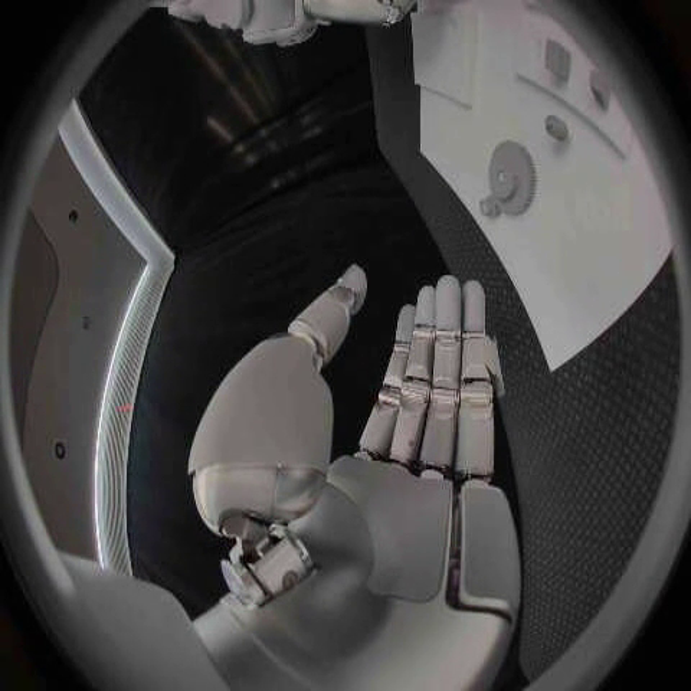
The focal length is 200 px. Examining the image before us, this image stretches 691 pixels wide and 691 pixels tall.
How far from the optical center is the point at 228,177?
1090 millimetres

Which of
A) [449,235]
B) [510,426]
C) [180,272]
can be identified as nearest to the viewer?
[510,426]

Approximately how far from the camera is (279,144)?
987 millimetres

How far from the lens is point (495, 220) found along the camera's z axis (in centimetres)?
16.9

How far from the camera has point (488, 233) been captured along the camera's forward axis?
0.19 metres

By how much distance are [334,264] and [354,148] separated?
0.73 meters

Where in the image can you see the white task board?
(590, 275)

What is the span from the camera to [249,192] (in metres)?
1.20

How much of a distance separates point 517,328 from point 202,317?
139.8cm

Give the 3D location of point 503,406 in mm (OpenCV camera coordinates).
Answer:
(220, 70, 226)

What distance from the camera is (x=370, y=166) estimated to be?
109.7 cm

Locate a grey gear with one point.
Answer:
(513, 176)

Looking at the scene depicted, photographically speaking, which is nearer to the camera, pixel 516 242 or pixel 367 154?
pixel 516 242

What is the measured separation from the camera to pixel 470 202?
0.20m

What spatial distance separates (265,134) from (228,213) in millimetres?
617

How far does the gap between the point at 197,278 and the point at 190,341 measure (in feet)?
1.49

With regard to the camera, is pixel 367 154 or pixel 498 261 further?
pixel 367 154

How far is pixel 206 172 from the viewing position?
1023mm

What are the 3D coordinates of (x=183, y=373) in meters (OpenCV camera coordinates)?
(-0.930, 0.125, 0.878)
